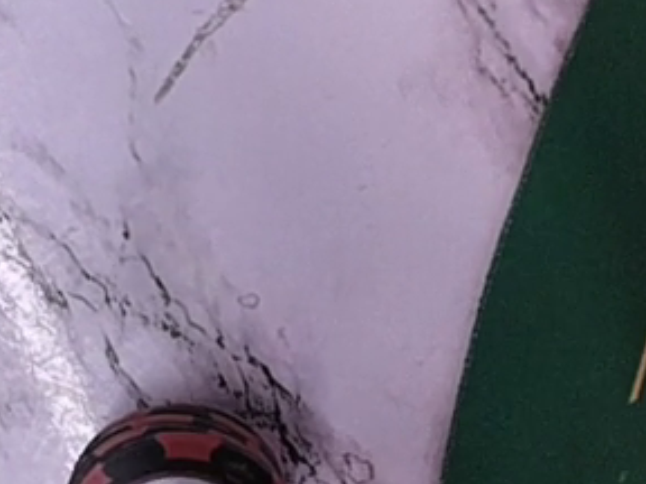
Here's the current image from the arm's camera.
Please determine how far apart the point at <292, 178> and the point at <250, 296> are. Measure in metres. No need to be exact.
~0.02 metres

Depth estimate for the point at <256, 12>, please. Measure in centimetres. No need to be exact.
Close to 14 centimetres.

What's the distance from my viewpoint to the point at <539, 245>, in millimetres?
I'd estimate 145 millimetres.

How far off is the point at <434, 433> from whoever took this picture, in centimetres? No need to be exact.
I'd estimate 15 centimetres.

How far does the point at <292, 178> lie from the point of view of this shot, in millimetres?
Maybe 141 millimetres.

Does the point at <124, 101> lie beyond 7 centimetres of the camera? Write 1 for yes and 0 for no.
1

